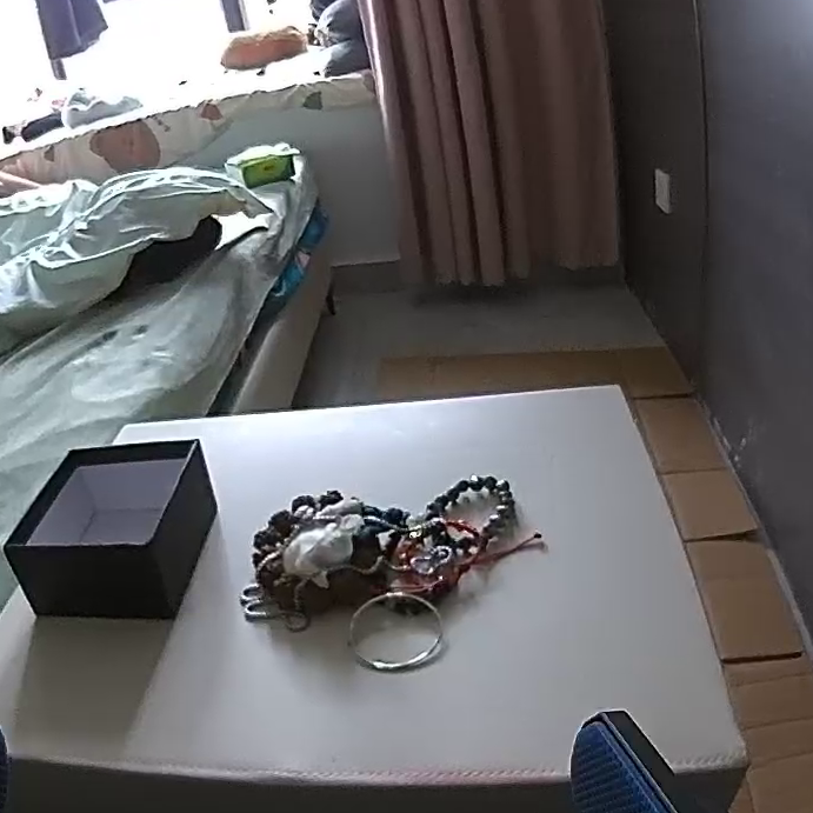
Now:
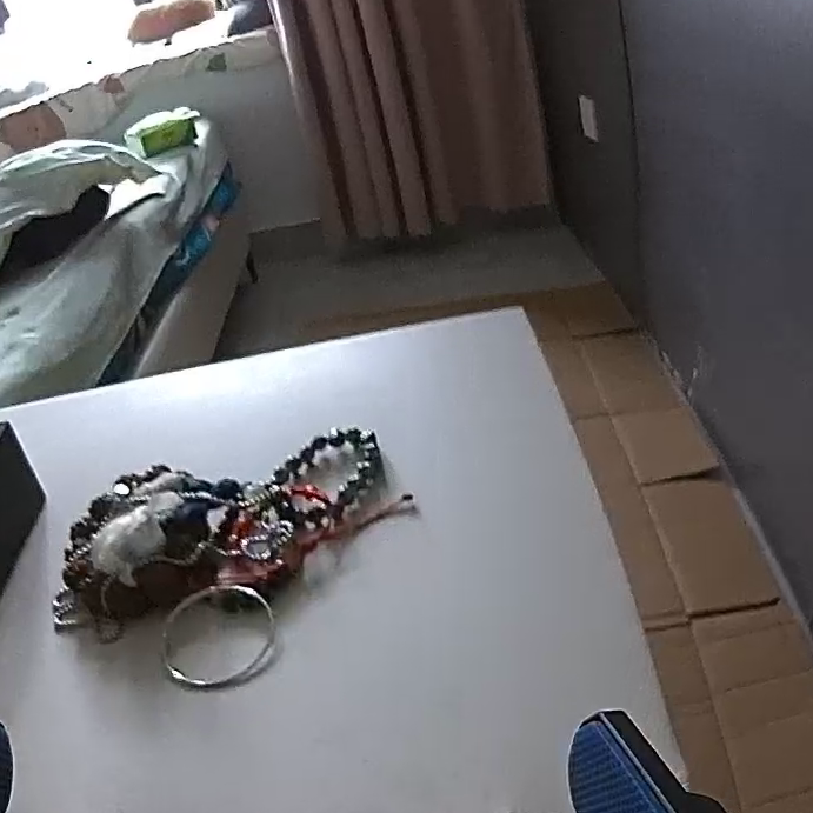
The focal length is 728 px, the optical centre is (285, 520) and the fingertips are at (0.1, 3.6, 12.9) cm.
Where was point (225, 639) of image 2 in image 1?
[399, 634]
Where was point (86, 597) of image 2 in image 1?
[277, 593]
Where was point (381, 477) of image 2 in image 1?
[515, 518]
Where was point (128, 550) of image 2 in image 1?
[322, 558]
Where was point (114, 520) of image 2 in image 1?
[305, 533]
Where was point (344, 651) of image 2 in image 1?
[498, 649]
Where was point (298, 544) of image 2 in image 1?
[455, 565]
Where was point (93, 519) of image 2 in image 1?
[275, 530]
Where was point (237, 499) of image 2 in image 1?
[401, 525]
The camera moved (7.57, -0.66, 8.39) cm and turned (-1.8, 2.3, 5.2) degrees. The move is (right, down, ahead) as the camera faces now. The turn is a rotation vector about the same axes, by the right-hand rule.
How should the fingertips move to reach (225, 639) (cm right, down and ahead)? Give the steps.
In image 1: (399, 634)
Lens distortion: small
Without the rotation = (399, 634) rotated by (1.8, -2.3, -5.2) degrees = (378, 601)
Disparity in x = 378 - 225 = 153 px
Pixels from centre = 378 - 285 = 93 px
Depth = (focal length * move right - pixels from centre * move ahead) / disparity = (728 * 7.57 - 93 * 8.39) / 153 = (5510.96 - 780.27) / 153 = 4730.69 / 153 = 30.9 cm
Right of the camera = (x - centre x) * depth / focal length = (225 - 285) * 30.9 / 728 = -2.5 cm
Down from the camera = (y - centre y) * depth / focal length = (639 - 520) * 30.9 / 728 = 5.1 cm
From the fingertips = (right, down, depth) - fingertips = (-2.5, 5.1, 30.9) - (0.1, 3.6, 12.9) = (-2.6, 1.5, 18.0) cm
Would the fingertips close on that exact spot? no
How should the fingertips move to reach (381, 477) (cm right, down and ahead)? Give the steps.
In image 1: (515, 518)
Lens distortion: too large to triangulate
Depth ~ 35.9 cm
Right of the camera = (x - centre x) * depth / focal length = (381 - 285) * 35.9 / 728 = 4.7 cm
Down from the camera = (y - centre y) * depth / focal length = (477 - 520) * 35.9 / 728 = -2.1 cm
From the fingertips = (right, down, depth) - fingertips = (4.7, -2.1, 35.9) - (0.1, 3.6, 12.9) = (4.6, -5.7, 23.0) cm
Would the fingertips close on that exact spot? no
